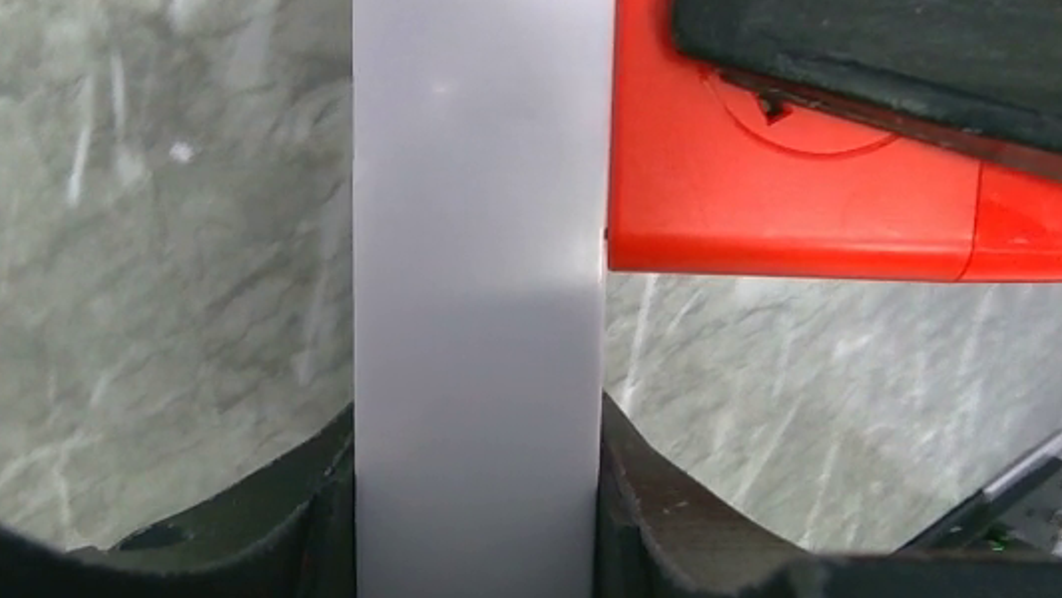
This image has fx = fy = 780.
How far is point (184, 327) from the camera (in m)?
0.170
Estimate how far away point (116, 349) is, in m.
0.164
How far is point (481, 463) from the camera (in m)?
0.096
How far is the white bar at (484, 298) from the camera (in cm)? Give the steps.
True span ≈ 2.9 cm
Endpoints: (355, 297), (600, 300)
Apparent span = √((600 − 355)² + (300 − 297)²) = 245 px
Distance = focal length × true span ÷ apparent span = 780 × 2.9 ÷ 245 = 9.2 cm
